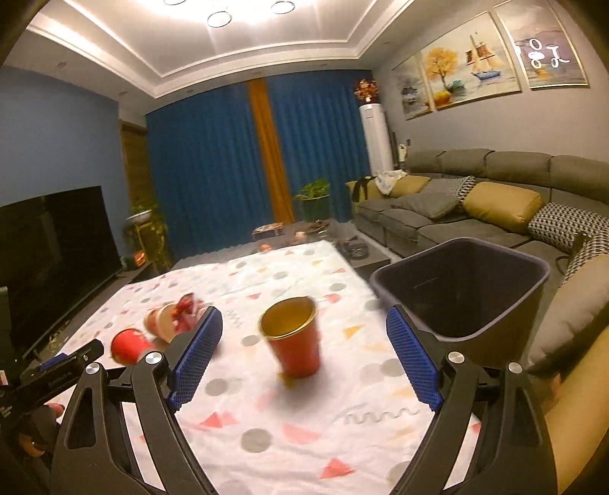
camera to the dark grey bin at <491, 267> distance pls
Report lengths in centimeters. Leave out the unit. 31.7
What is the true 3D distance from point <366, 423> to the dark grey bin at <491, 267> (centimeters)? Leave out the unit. 33.5
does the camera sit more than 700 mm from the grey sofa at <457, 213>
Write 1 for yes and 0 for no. 1
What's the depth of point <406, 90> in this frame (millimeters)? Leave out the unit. 2338
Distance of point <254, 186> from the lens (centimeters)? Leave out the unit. 323.2
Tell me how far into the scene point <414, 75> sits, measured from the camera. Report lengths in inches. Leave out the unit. 80.8
